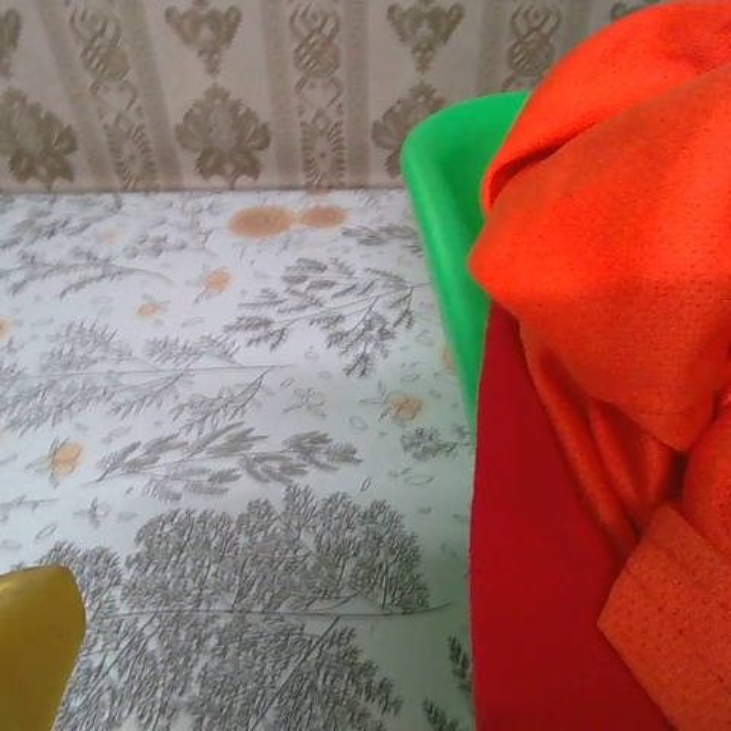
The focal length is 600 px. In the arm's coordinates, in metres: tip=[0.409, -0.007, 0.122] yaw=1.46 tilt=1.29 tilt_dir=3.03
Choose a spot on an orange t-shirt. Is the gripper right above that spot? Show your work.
Orange t-shirt: at (655, 198)
Going straight down, the gripper lands: below the picture
Gap right in the picture ~ 0.046 m
Gap up in the picture ~ 0.043 m
Picture right, in the arm's axes = (cos(yaw), sin(yaw)) = (cos(1.46), sin(1.46)) = (0.111, 0.994)
Picture up, in the arm's axes = (-sin(yaw), cos(yaw)) = (-0.994, 0.111)
Move = gap right * picture right + gap up * picture up = 0.046 * (0.111, 0.994) + 0.043 * (-0.994, 0.111) = (-0.038, 0.050) m
Goal = tip + move = (0.409, -0.007) + (-0.038, 0.050) = (0.371, 0.043) m
Distance to move = sqrt((-0.038)**2 + 0.050**2) = 0.063 m
Lined up (within 0.02 m)? 0.063 >= 0.02, so no
